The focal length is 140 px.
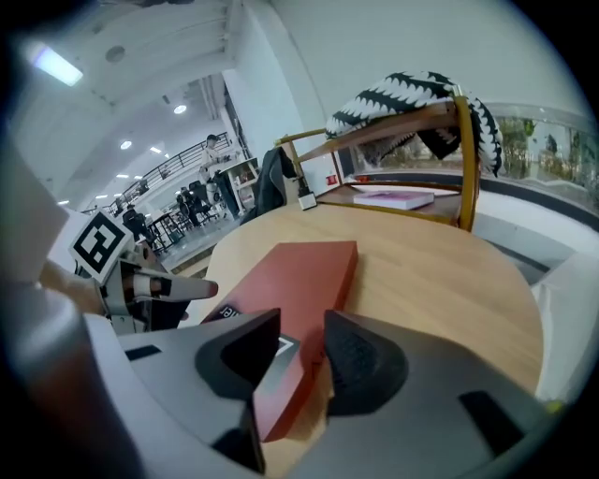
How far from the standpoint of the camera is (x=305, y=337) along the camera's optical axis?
0.381 feet

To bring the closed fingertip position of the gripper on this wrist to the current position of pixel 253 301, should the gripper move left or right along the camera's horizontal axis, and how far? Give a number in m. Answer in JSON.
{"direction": "left", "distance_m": 0.061}

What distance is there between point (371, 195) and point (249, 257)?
43.5 cm

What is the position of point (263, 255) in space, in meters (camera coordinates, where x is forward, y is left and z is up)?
(0.353, 0.102, -0.041)

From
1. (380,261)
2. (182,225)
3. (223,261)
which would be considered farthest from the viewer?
(182,225)

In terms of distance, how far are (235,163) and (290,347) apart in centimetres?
270.7

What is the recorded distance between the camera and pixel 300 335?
0.12 m

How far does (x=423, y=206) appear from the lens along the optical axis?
31.9 cm

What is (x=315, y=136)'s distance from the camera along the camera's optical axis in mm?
932

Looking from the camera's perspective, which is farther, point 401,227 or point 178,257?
point 178,257

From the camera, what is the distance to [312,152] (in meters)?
0.50

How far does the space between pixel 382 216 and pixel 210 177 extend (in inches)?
111.82

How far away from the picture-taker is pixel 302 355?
102 millimetres

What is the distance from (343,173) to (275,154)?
0.58 m

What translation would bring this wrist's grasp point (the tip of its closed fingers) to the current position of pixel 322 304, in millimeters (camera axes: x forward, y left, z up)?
(34, -27, -15)

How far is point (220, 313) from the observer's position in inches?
6.64

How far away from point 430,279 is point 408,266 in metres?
0.04

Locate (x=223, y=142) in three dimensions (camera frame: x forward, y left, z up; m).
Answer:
(4.645, 3.284, 3.995)

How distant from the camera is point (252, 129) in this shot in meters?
1.98

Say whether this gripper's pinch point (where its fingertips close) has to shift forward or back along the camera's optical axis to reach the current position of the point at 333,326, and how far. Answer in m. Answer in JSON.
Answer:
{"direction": "back", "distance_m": 0.021}

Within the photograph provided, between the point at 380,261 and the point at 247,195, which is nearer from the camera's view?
the point at 380,261

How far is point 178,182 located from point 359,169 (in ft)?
22.35

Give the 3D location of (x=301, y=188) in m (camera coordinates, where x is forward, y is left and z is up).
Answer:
(0.565, 0.006, 0.214)

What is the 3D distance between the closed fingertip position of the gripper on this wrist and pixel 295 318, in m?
0.04

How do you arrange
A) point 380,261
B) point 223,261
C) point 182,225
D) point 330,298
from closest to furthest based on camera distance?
point 330,298
point 380,261
point 223,261
point 182,225

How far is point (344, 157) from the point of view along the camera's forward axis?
3.528ft

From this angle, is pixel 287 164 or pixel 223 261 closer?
pixel 223 261
